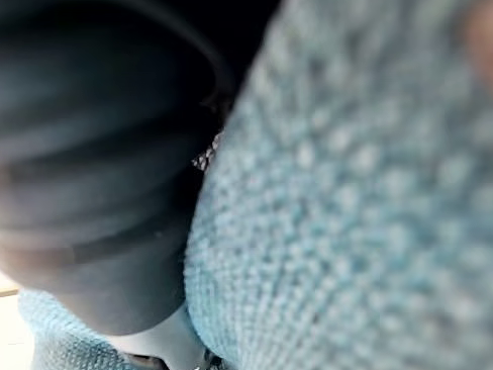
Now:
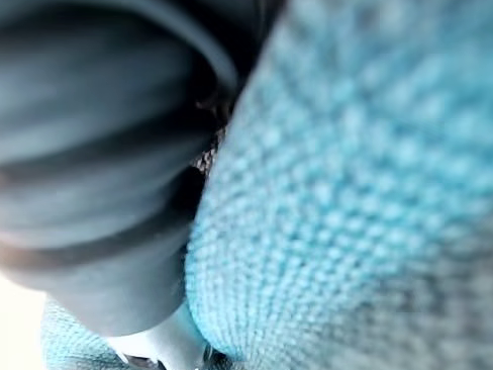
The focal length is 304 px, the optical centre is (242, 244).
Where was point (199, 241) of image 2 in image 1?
moved
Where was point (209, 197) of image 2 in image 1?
moved
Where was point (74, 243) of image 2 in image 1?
moved
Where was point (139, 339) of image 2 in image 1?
moved
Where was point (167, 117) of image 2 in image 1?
on the gripper
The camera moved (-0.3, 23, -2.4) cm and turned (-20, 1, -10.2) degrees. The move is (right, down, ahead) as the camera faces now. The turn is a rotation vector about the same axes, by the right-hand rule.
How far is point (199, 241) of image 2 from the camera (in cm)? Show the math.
In image 1: it moved, so can't triangulate
Depth ≈ 7.0 cm
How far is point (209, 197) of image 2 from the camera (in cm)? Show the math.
In image 1: it moved, so can't triangulate
Depth ≈ 6.4 cm
